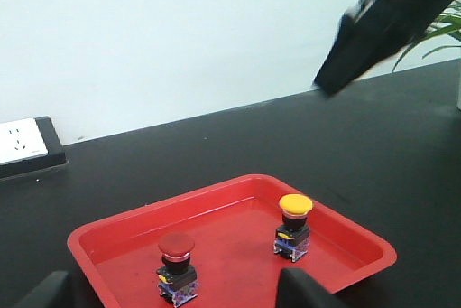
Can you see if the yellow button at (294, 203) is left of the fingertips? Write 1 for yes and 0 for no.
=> 0
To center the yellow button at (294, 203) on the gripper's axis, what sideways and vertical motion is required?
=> Right 141 millimetres / down 138 millimetres.
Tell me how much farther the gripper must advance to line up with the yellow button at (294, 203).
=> 377 millimetres.
